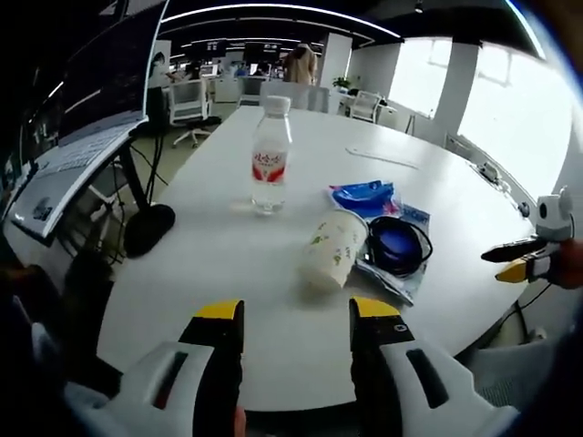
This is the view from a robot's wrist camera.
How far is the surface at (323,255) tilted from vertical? roughly 64°
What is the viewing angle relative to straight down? roughly 47°
